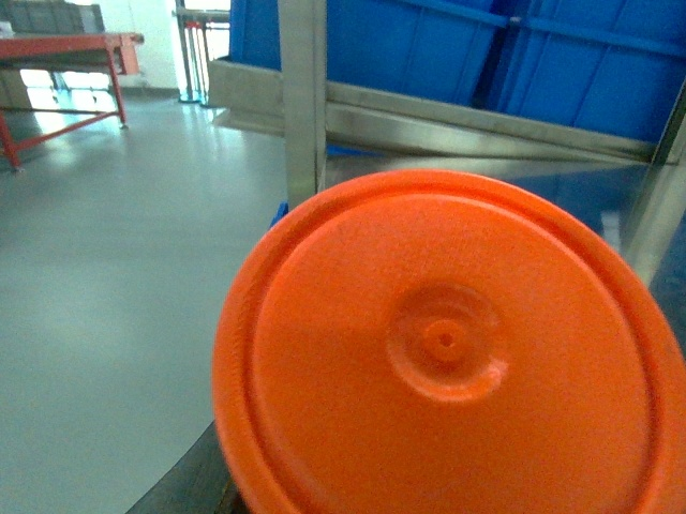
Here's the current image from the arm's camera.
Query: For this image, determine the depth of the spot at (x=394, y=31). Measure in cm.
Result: 73.3
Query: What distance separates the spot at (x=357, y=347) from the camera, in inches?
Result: 2.8
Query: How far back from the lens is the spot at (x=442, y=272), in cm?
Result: 7.2
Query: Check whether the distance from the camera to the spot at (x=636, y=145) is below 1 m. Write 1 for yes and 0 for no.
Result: 1
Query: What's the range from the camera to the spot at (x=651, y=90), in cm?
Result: 72.6
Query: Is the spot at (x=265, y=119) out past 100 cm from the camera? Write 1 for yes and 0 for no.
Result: 0
